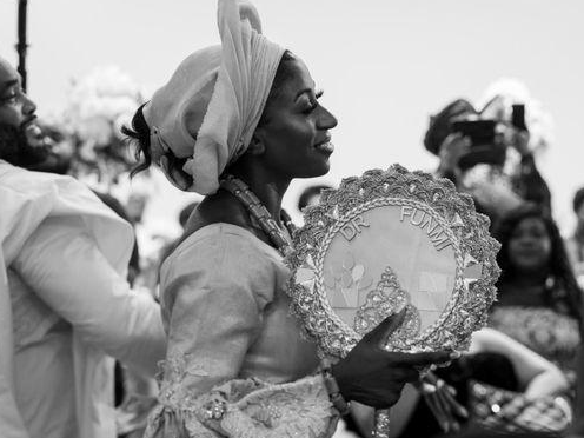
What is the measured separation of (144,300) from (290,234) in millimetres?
581

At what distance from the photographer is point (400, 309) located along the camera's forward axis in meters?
2.67

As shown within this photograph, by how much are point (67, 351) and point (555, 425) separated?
160cm

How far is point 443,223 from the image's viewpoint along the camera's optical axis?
2.70 meters

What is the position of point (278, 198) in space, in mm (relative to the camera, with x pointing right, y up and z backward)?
(-29, 45, -3073)

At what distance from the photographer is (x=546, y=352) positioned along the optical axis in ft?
17.3

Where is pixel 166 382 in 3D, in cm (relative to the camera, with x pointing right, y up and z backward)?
(-25, -32, -279)

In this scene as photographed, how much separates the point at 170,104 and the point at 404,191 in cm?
57

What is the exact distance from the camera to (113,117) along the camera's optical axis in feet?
21.0

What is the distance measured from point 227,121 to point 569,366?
2.79 meters

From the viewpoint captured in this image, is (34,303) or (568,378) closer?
(34,303)

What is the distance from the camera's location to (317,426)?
2.66 metres

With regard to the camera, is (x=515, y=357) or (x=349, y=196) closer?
(x=349, y=196)

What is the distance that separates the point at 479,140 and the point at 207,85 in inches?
127

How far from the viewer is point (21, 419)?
3.46 m

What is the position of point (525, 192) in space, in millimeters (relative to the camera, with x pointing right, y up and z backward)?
(1034, 117, -6234)

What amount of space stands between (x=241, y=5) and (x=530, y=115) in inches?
166

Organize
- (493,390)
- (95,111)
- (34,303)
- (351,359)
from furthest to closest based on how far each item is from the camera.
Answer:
(95,111)
(493,390)
(34,303)
(351,359)

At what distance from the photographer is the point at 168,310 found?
2.92m

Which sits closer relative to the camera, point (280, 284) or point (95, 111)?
point (280, 284)

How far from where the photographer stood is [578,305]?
5529mm

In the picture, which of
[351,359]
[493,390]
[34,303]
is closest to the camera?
[351,359]

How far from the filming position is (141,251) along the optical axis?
8.07 m
